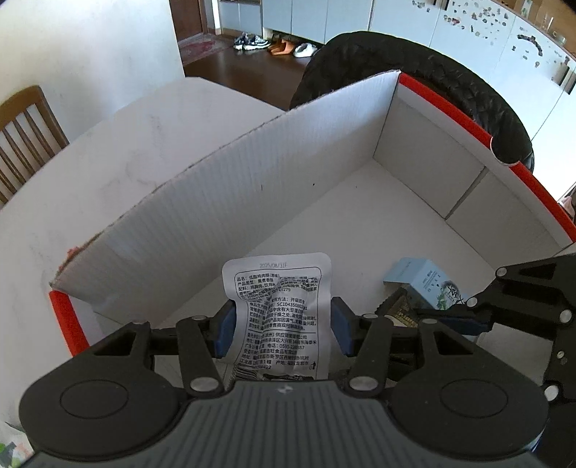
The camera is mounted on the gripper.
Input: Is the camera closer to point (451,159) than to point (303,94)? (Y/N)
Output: Y
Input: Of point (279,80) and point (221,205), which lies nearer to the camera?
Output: Point (221,205) is closest.
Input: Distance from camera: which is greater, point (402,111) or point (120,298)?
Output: Point (402,111), it's more distant.
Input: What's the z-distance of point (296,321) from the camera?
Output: 143 millimeters or so.
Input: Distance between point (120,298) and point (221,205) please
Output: Estimated: 80 millimeters.
